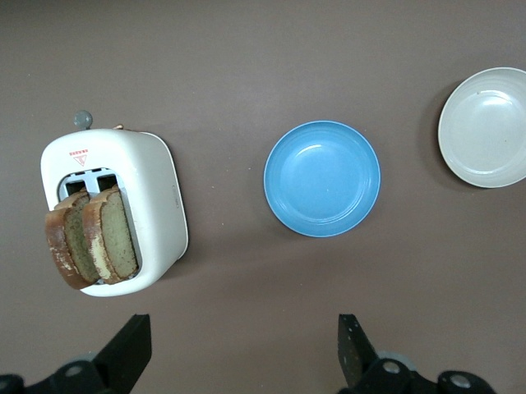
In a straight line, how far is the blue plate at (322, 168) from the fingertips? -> 42.5 cm
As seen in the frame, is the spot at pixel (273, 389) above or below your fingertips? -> below
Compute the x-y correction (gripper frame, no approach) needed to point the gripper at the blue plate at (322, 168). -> 10.9 cm right, 8.3 cm up
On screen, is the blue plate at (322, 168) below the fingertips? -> no
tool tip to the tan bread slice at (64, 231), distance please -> 27.8 cm
